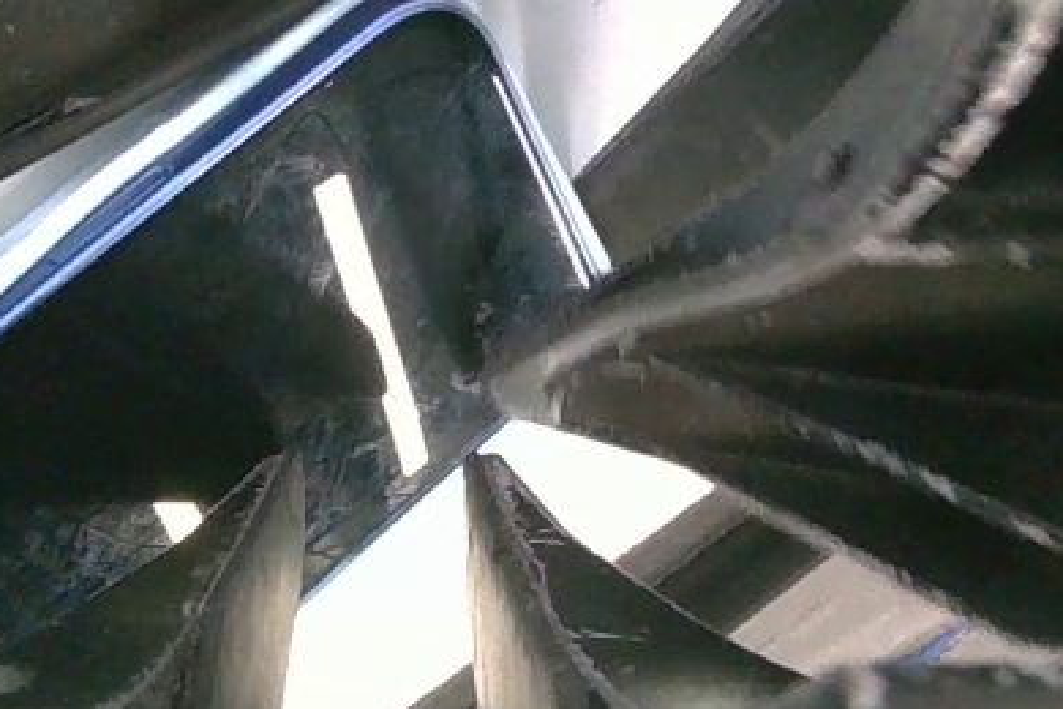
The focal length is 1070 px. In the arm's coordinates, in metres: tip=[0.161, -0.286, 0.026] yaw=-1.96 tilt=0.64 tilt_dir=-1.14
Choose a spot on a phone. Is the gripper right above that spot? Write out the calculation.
Phone: at (284, 274)
Where the gripper would land: (346, 438)
Error right in the picture ≈ -0.008 m
Error up in the picture ≈ 0.027 m
Picture right, in the arm's axes = (cos(yaw), sin(yaw)) = (cos(-1.96), sin(-1.96)) = (-0.379, -0.925)
Picture up, in the arm's axes = (-sin(yaw), cos(yaw)) = (0.925, -0.379)
Move = error right × picture right + error up × picture up = -0.008 × (-0.379, -0.925) + 0.027 × (0.925, -0.379) = (0.028, -0.003) m
New position = tip + move = (0.161, -0.286) + (0.028, -0.003) = (0.189, -0.289) m
Distance to move = √(0.028² + (-0.003)²) = 0.028 m
Lined up (within 0.02 m)? 0.028 ≥ 0.02, so no
